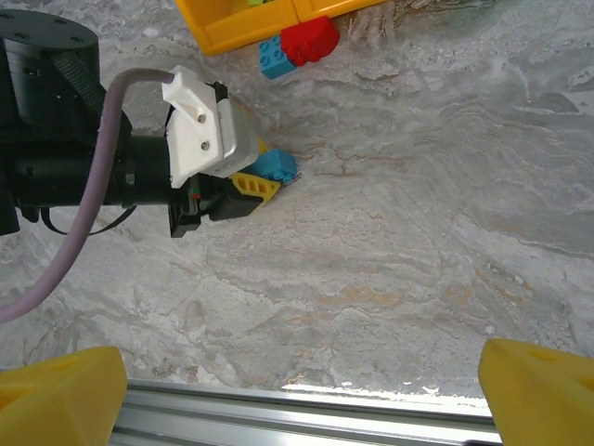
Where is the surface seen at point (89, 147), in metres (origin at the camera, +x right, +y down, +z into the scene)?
(-0.145, -0.053, 0.250)

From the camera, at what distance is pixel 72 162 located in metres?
0.245

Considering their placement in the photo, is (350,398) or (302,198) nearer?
(350,398)

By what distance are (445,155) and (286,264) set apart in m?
0.168

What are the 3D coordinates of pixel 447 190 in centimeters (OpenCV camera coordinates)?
(11.7, -2.5, 28.2)

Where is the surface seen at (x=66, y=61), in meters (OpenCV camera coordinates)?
(-0.133, -0.093, 0.206)

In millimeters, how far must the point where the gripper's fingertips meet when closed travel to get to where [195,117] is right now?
191

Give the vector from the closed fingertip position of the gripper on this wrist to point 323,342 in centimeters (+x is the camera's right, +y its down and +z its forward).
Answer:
(2.1, 6.9, 22.5)

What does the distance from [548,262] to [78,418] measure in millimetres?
276

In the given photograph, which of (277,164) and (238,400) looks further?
(238,400)

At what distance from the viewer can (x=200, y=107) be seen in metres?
0.234

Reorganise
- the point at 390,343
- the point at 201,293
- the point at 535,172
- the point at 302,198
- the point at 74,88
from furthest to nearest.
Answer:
1. the point at 201,293
2. the point at 302,198
3. the point at 390,343
4. the point at 535,172
5. the point at 74,88

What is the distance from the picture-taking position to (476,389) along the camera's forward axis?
0.258 metres

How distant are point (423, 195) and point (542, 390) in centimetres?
23.2

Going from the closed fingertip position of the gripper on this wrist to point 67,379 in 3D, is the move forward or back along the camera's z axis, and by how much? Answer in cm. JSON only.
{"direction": "back", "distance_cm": 2.1}

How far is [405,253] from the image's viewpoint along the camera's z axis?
0.961 feet

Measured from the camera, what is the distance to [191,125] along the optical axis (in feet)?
0.800

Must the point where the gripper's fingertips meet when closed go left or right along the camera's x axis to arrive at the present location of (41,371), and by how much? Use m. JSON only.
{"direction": "left", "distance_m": 0.056}

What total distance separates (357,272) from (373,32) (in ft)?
0.715

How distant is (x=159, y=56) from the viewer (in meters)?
0.473

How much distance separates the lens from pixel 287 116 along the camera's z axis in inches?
14.32

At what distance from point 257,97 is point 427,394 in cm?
32.0

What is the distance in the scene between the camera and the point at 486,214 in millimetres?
267

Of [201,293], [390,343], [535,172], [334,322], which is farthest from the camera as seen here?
[201,293]

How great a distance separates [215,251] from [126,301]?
155mm

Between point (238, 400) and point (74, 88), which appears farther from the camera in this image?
point (238, 400)

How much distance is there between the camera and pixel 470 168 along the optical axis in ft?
0.907
